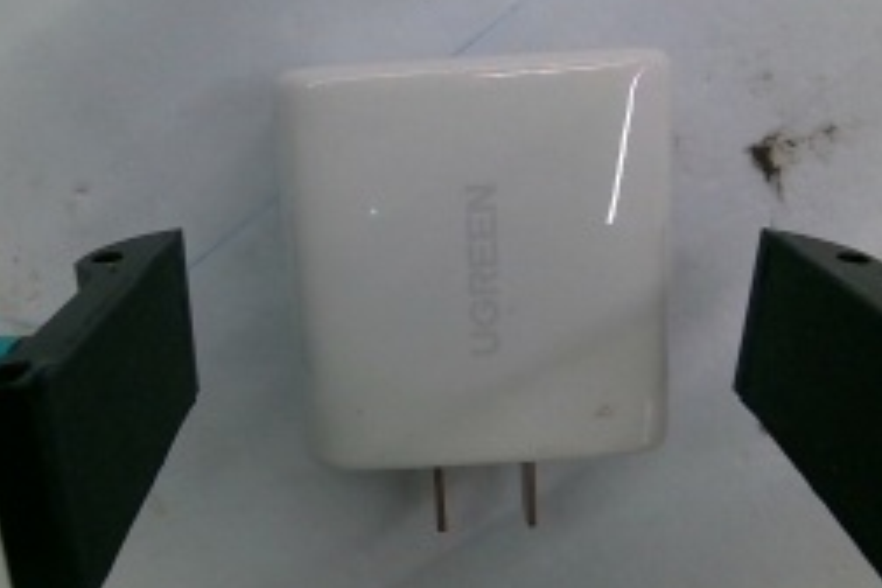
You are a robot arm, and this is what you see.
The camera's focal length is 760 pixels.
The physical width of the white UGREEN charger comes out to 4.2 cm.
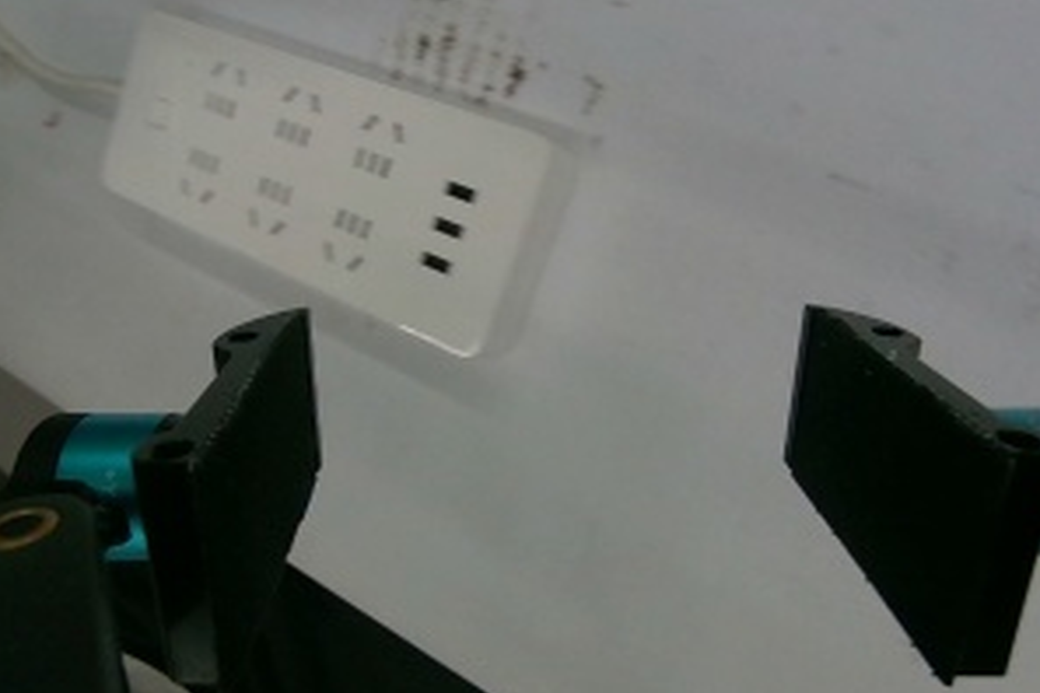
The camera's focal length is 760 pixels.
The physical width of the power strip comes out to 8.4 cm.
